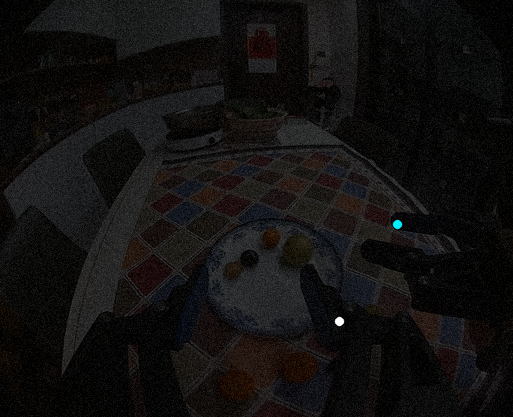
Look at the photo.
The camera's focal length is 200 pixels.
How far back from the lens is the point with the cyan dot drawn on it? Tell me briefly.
It's roughly 16 cm from the lens.
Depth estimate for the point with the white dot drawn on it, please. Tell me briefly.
Approximately 7 cm.
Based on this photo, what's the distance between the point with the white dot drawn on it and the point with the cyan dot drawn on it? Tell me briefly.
I'd say 15 cm.
